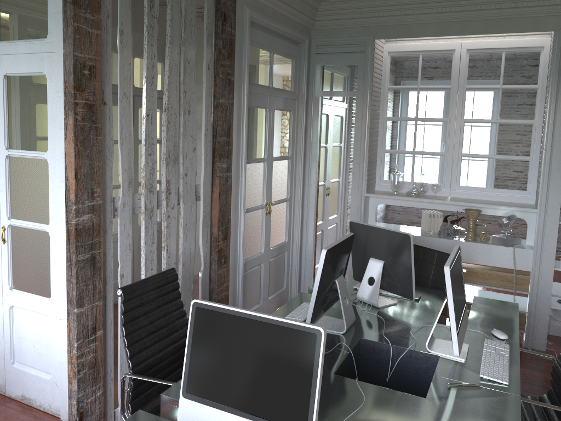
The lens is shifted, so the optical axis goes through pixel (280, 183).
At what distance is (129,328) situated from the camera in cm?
231

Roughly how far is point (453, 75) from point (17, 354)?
4197 mm

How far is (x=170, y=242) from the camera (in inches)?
123

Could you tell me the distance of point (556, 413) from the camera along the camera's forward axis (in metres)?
2.39

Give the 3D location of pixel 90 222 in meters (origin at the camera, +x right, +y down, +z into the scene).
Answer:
(-0.96, 0.20, 2.45)

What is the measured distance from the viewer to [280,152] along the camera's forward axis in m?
4.53

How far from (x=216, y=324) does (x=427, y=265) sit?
2.55m

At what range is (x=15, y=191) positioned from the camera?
9.77ft

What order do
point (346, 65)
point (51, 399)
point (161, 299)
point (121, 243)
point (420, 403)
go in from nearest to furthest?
point (420, 403) < point (161, 299) < point (121, 243) < point (51, 399) < point (346, 65)

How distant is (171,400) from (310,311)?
0.82 m

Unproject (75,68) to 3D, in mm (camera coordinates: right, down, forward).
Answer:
(-971, -544, 2295)

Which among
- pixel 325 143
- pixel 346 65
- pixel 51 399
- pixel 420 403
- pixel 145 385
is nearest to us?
pixel 420 403

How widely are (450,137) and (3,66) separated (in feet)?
12.2

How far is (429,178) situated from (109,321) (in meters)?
3.30

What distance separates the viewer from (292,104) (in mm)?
4656

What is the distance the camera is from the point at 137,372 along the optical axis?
7.50ft

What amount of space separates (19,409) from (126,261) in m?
1.25

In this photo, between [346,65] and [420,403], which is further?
[346,65]

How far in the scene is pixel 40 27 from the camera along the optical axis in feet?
9.06

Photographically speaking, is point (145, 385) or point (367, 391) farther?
point (145, 385)

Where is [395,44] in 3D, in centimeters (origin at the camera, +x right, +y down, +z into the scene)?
(114, -136, 477)

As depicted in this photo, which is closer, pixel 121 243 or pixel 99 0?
pixel 99 0

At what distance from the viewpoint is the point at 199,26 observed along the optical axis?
5566mm
